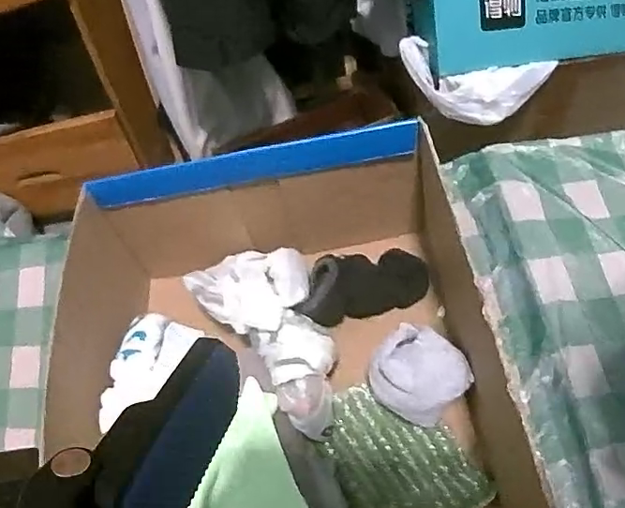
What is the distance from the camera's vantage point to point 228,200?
373 millimetres

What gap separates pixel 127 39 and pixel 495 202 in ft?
2.07

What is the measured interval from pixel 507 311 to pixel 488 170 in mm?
117

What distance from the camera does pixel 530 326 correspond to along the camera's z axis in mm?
347

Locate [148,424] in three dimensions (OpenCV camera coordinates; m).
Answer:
(-0.029, 0.029, 0.092)

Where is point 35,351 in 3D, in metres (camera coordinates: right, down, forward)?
(-0.229, 0.083, 0.427)

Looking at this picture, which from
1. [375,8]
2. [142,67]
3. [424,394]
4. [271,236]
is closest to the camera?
[424,394]

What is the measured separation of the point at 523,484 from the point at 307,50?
0.82 meters

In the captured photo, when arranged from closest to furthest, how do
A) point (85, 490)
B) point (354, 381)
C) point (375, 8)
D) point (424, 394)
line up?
point (85, 490)
point (424, 394)
point (354, 381)
point (375, 8)

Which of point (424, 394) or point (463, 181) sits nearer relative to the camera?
point (424, 394)

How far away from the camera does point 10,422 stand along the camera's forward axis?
15.62 inches

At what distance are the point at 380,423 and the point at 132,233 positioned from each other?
0.21 meters

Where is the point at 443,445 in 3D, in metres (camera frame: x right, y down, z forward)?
(0.072, 0.113, 0.315)

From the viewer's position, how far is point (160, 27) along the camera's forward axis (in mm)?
652

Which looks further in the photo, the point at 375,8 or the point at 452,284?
the point at 375,8

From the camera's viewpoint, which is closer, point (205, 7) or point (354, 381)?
point (354, 381)

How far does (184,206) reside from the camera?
0.38 metres

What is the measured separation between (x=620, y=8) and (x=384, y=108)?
36.1cm

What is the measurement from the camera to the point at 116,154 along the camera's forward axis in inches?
33.85

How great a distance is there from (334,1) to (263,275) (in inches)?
15.00

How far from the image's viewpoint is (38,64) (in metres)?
0.94

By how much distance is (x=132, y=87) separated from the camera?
2.692 feet

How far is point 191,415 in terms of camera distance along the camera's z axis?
10.0 centimetres
